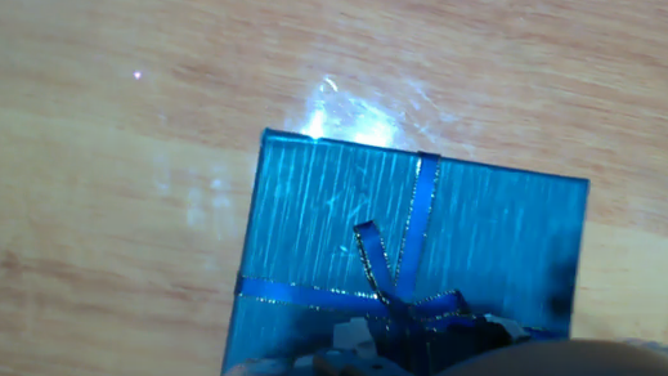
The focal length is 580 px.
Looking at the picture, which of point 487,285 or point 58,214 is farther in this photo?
point 58,214

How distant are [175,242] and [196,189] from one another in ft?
0.099

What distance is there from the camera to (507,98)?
0.316 meters

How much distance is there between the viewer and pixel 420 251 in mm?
272

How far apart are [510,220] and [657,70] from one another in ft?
0.377

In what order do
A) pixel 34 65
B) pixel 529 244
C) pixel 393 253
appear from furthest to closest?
pixel 34 65 > pixel 529 244 > pixel 393 253

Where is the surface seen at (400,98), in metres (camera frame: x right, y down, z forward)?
(0.036, -0.048, 0.316)

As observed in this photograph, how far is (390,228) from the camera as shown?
0.914ft

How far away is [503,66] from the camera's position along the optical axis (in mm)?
318

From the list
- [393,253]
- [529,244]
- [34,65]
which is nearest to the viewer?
[393,253]

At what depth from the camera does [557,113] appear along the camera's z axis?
0.315 meters

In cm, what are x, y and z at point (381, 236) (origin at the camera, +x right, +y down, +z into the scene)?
(2.3, 2.3, 27.7)

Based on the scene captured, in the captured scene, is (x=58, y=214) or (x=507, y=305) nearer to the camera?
(x=507, y=305)

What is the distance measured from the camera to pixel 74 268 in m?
0.308

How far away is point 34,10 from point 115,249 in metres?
0.140

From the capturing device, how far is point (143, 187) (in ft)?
1.026

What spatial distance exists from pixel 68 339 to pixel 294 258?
5.22 inches

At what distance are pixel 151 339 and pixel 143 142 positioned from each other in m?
0.105

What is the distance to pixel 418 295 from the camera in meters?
0.267

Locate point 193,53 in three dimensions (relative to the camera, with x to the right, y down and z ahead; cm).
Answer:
(-7.7, -7.4, 32.0)

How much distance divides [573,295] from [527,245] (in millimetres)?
36

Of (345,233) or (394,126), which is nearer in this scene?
(345,233)

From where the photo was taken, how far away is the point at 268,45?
1.050ft
